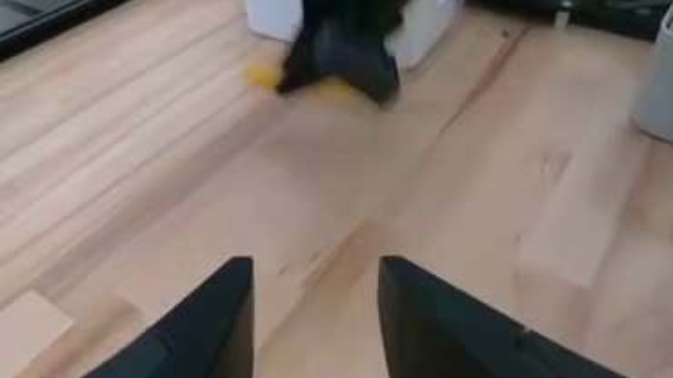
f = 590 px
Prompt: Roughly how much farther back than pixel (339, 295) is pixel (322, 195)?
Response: 6.5cm

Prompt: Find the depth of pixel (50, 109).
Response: 46.7cm

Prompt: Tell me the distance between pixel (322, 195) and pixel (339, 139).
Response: 6.8cm

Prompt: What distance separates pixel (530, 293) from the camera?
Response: 35.6cm

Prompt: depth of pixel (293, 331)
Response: 32.2cm

